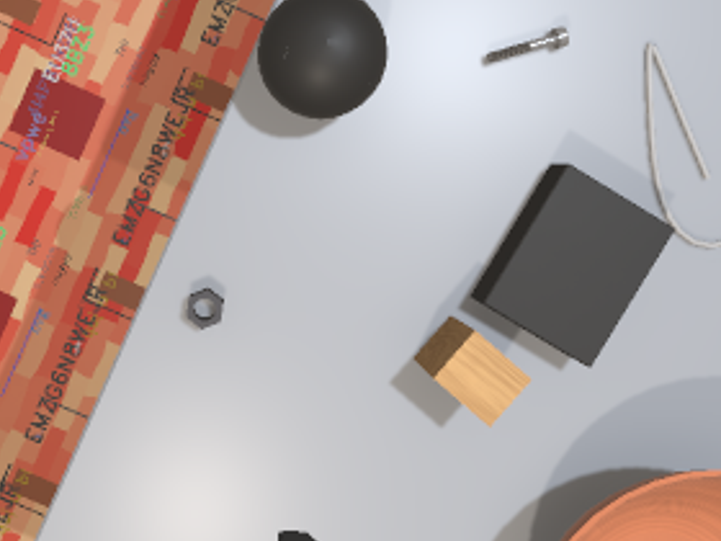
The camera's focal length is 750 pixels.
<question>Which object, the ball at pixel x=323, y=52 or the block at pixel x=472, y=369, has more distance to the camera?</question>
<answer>the block</answer>
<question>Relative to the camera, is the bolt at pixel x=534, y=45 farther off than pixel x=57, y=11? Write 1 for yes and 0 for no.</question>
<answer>0</answer>
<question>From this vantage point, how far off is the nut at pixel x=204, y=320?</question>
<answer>40.6 cm</answer>
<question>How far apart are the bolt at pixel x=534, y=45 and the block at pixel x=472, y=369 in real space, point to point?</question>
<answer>18.0 cm</answer>
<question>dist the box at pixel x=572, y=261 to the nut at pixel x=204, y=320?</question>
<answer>20.1 cm</answer>
